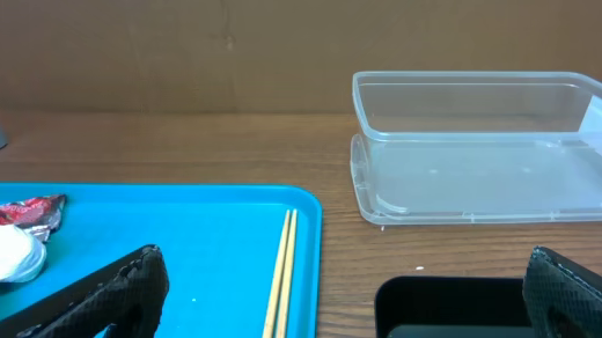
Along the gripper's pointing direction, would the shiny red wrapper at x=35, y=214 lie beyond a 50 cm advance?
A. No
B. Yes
A.

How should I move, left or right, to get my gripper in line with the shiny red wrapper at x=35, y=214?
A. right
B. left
B.

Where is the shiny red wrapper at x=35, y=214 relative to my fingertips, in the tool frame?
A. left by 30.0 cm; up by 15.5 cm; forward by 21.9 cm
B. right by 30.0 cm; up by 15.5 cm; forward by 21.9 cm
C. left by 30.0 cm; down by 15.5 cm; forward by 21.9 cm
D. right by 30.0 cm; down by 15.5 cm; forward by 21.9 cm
C.

